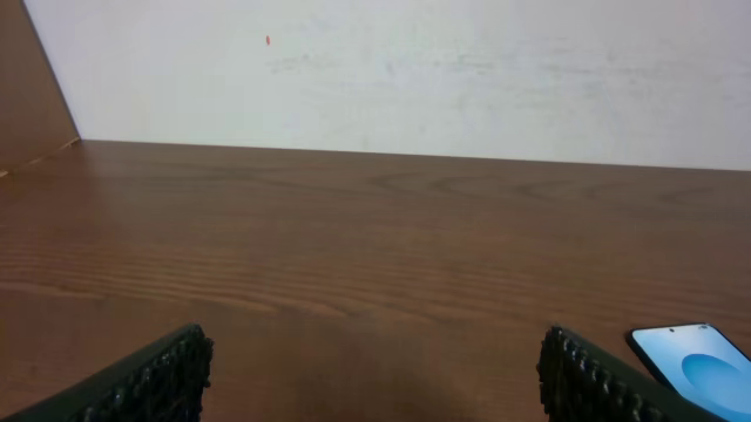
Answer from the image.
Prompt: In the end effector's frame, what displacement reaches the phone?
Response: Right 23.3 cm, down 14.9 cm, forward 13.5 cm.

